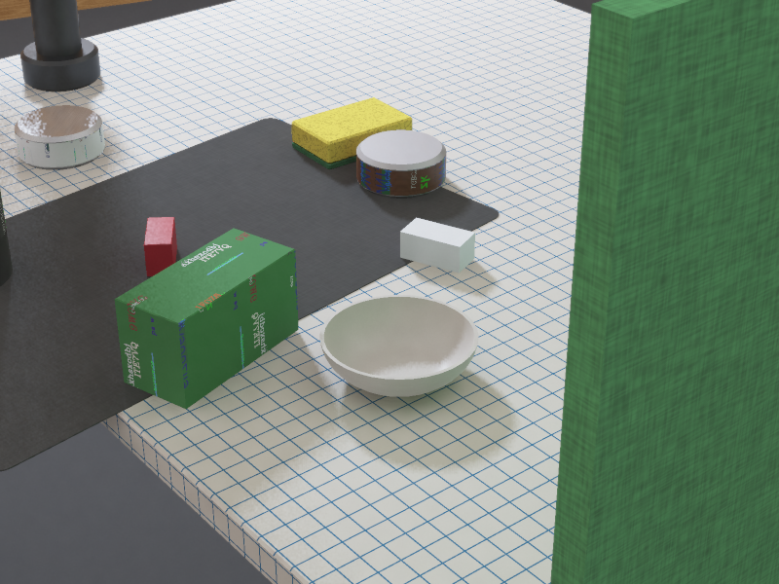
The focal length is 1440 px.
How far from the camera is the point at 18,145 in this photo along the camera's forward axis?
1.404 meters

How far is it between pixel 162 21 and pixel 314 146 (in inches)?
17.70

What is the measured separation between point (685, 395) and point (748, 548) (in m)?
0.139

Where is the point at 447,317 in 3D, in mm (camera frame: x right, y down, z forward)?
(45, 20, 1112)

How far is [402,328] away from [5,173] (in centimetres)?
48.8

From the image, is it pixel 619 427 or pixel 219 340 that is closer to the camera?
pixel 619 427

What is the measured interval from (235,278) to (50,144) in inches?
15.80

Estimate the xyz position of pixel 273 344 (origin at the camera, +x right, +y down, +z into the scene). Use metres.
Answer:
(-0.090, 0.040, 1.119)

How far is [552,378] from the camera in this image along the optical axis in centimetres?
108.6

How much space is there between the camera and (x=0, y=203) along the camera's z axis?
1187 millimetres

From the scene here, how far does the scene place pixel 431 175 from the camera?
52.68 inches

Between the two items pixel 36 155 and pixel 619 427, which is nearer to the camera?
pixel 619 427

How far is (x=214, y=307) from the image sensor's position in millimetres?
1042

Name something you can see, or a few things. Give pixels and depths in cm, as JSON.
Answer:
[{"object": "can", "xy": [401, 164], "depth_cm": 132.6}, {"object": "sponge", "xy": [345, 130], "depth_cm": 140.4}]

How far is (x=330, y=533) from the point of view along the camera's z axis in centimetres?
93.2

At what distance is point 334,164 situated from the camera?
1.395 metres

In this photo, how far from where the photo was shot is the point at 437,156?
4.401ft
